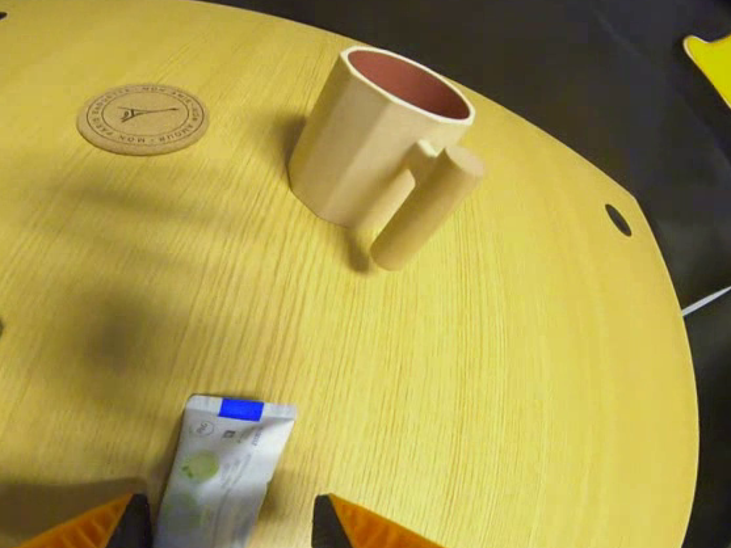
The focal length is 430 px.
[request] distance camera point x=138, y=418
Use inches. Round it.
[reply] About 6 in.
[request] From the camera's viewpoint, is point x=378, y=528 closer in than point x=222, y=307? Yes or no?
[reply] Yes.
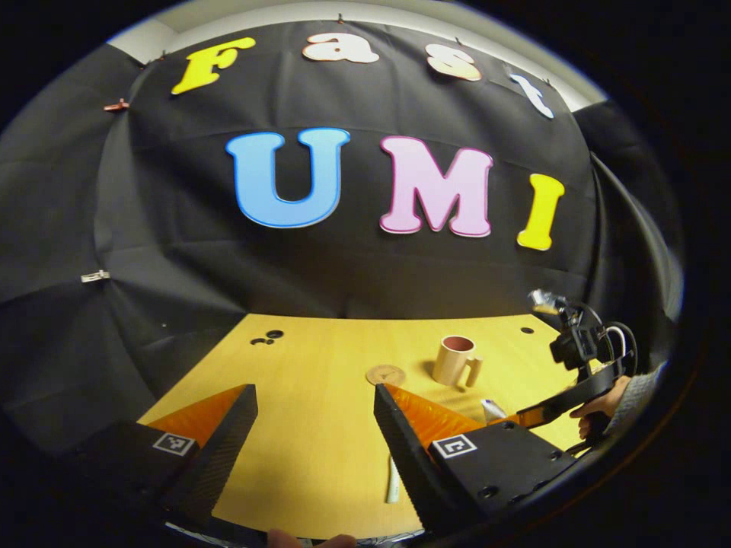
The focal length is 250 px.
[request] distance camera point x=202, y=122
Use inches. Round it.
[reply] About 18 in.
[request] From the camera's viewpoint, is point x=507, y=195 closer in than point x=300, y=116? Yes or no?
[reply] No.
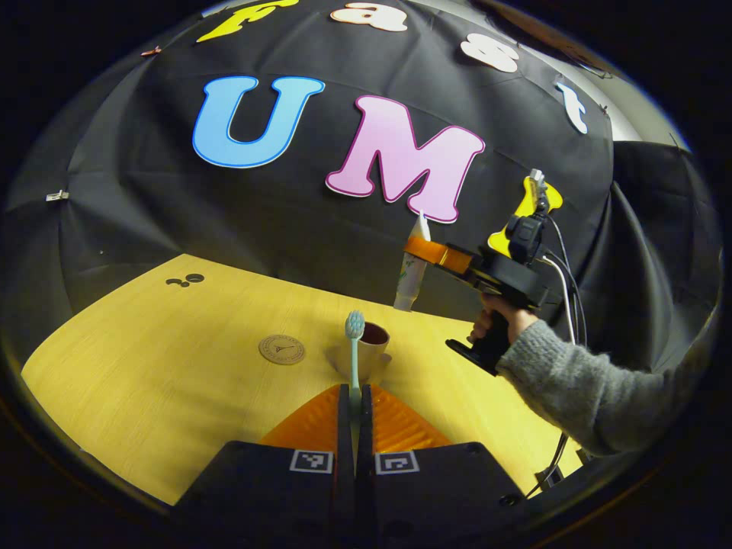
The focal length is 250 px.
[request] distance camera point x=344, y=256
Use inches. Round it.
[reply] About 26 in.
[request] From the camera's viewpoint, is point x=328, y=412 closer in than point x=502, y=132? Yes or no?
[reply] Yes.
